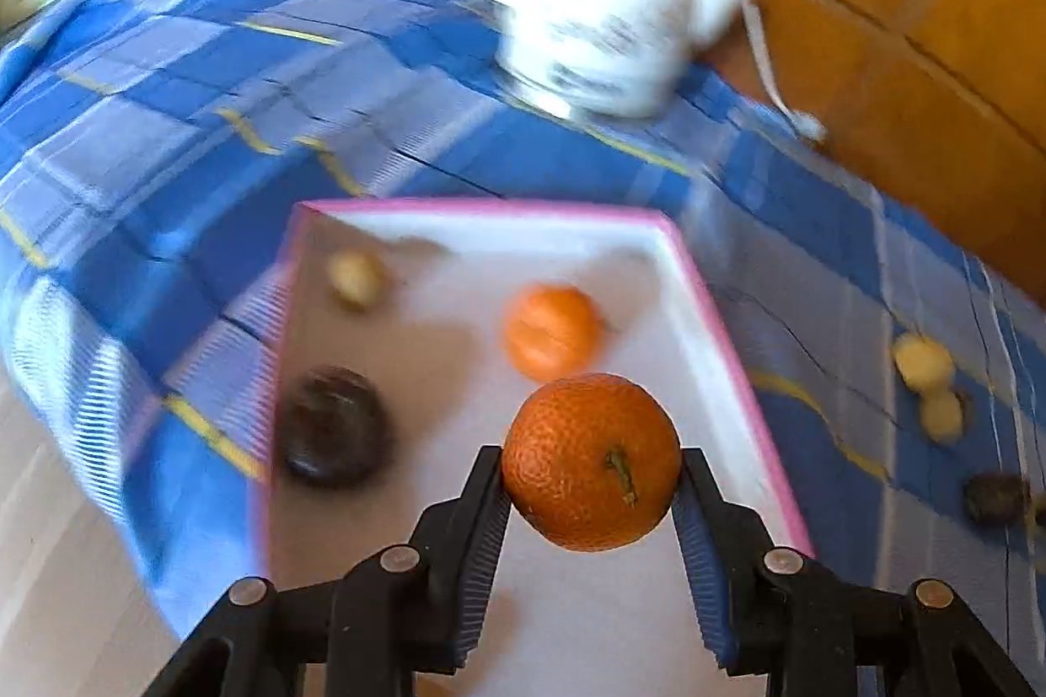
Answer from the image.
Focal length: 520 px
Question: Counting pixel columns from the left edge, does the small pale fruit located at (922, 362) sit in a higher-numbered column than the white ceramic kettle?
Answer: yes

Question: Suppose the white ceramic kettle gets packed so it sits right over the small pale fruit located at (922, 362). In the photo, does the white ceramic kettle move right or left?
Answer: right

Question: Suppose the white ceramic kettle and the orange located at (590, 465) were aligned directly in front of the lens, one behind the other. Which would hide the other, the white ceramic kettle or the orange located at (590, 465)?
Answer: the orange

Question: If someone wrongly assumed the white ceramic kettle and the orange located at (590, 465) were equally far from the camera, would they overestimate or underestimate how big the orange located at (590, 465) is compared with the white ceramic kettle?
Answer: overestimate

